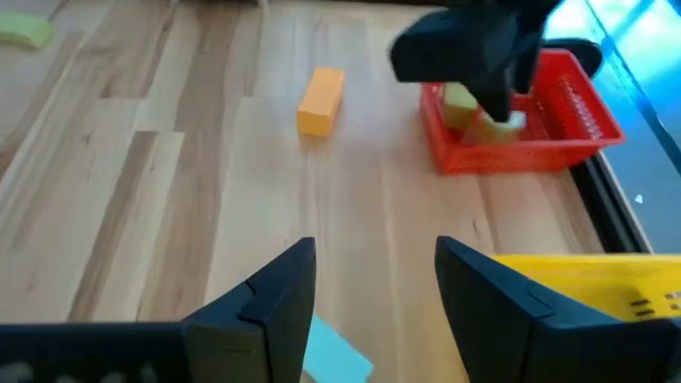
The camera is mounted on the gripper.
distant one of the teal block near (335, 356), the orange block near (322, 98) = orange block
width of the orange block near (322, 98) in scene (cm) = 3.2
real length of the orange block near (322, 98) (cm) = 6.8
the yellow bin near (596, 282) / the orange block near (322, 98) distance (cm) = 26.0
